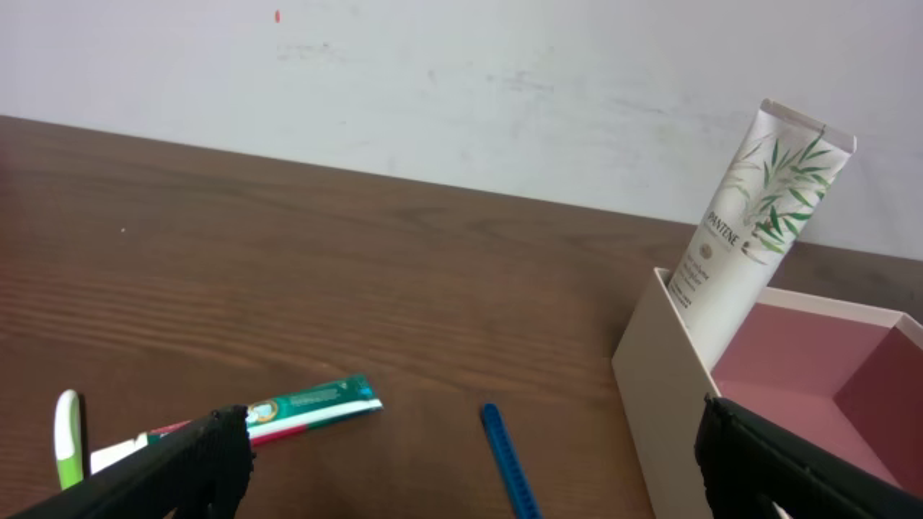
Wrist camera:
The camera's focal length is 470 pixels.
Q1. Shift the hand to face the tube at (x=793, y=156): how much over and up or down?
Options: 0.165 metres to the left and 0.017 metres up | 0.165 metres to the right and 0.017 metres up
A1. 0.165 metres to the right and 0.017 metres up

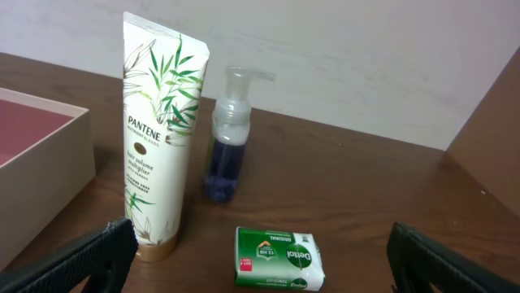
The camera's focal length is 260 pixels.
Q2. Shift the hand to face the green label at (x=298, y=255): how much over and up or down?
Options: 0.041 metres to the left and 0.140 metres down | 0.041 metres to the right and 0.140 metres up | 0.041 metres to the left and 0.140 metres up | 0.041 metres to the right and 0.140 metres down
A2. 0.041 metres to the right and 0.140 metres down

